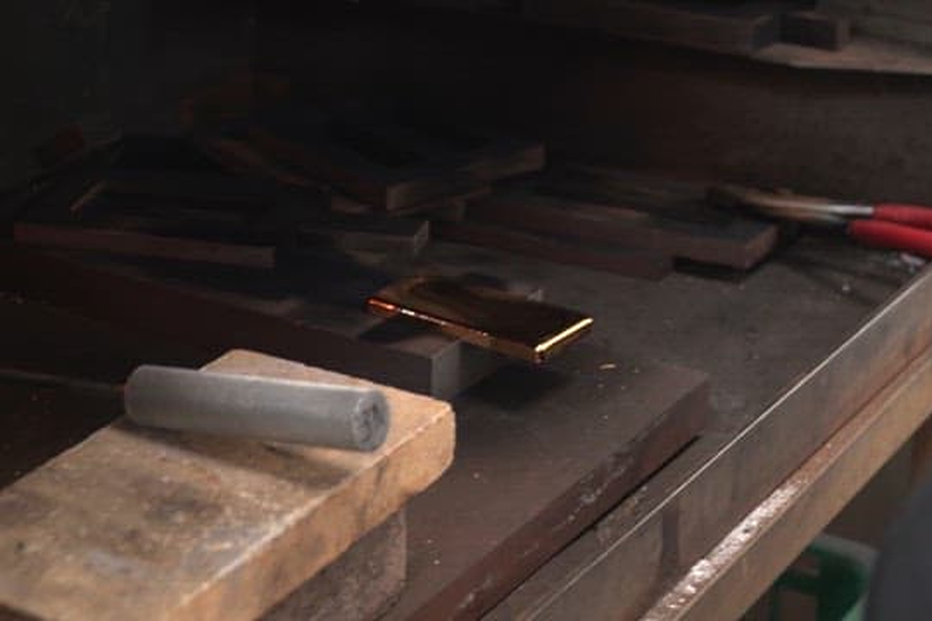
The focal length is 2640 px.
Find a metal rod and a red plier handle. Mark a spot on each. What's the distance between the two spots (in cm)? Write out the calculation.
Metal rod: at (256, 407), depth ~ 151.0 cm
Red plier handle: at (913, 238), depth ~ 213.9 cm
Offset across the image ~ 47.6 cm
Depth offset = 213.9 - 151.0 = 62.9 cm
Distance = sqrt(offset across the image**2 + depth offset**2) = sqrt(47.6**2 + 62.9**2) = 78.9 cm
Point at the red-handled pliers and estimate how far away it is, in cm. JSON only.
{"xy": [867, 219], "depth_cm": 218.3}
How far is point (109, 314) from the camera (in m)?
1.878
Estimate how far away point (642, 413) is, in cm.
178.2
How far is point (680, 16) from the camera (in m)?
2.195
